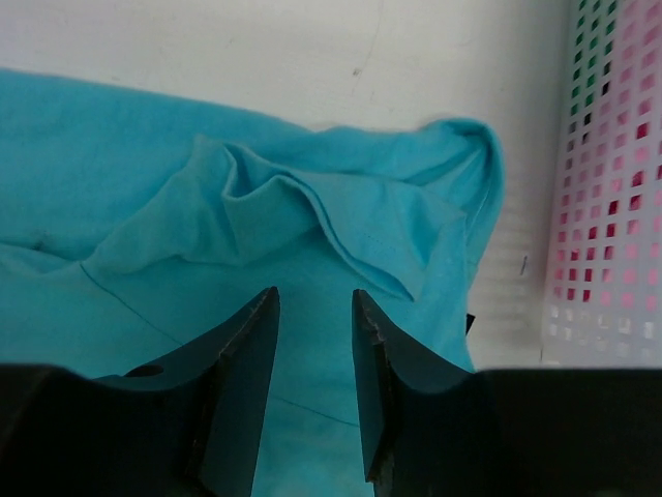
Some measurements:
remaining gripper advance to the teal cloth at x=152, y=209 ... 43 mm.
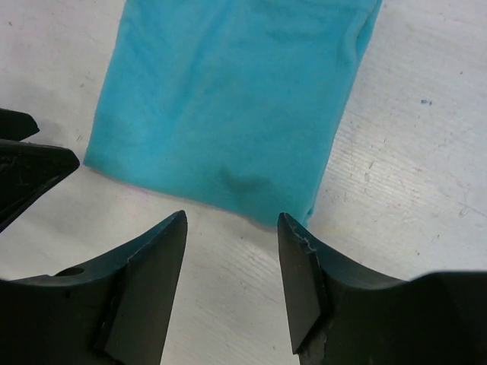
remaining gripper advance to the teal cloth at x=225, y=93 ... 108 mm.
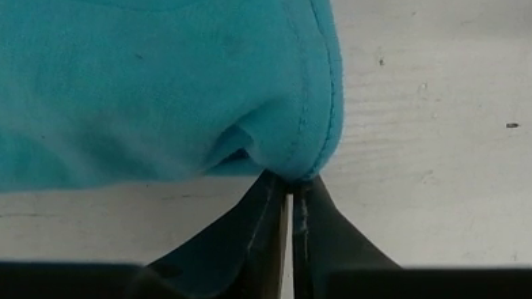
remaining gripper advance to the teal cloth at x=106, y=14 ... 21 mm.
